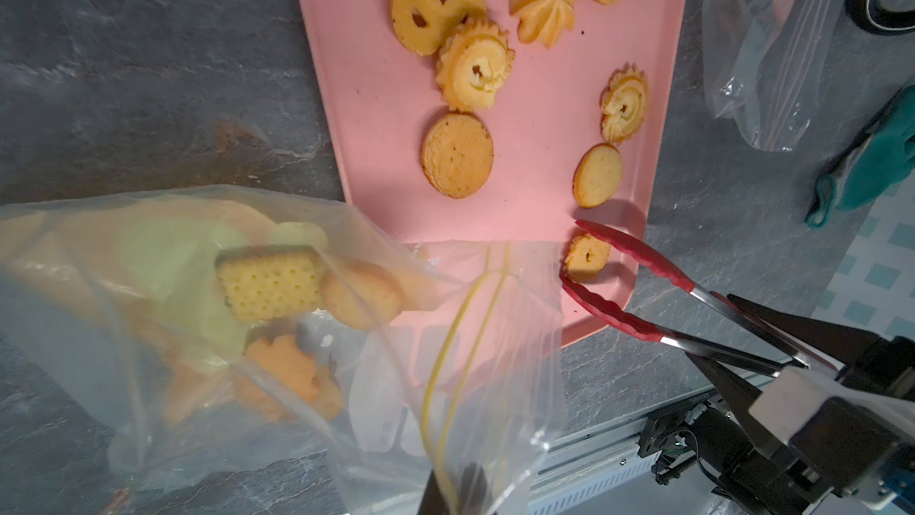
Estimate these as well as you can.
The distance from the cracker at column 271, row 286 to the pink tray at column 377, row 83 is 4.0 in.
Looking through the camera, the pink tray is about 6.6 in away.
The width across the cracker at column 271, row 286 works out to 1.1 in.
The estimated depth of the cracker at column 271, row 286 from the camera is 6.6 in.
